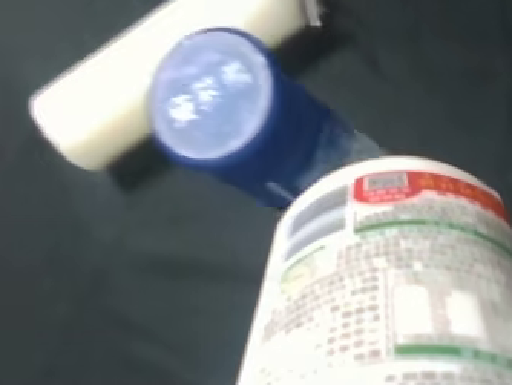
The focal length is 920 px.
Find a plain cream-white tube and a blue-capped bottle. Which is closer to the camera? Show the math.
Plain cream-white tube: at (91, 111), depth ≈ 46.6 cm
Blue-capped bottle: at (230, 117), depth ≈ 30.2 cm
Depths: 30.2 < 46.6
Closer to the camera: blue-capped bottle
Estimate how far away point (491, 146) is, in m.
0.474
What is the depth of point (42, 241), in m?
0.520
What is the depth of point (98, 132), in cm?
47.1
